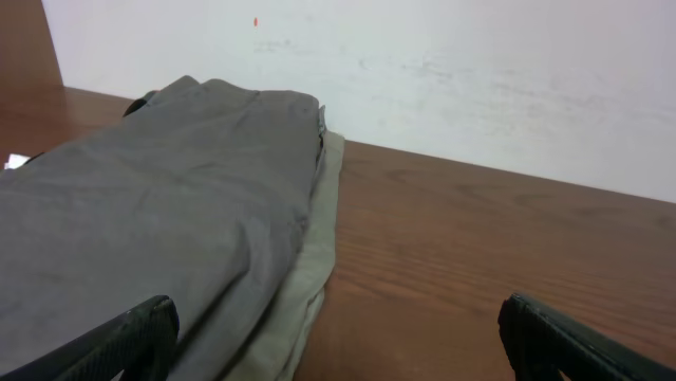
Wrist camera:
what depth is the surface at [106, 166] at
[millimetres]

284 millimetres.

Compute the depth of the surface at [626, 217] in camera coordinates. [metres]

The surface at [626, 217] sits about 0.543 metres away.

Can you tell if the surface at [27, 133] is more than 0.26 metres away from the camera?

Yes

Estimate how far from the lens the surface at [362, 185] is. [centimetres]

48.8 centimetres or so.

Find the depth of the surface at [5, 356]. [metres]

0.161 metres.

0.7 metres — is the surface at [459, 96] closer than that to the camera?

Yes

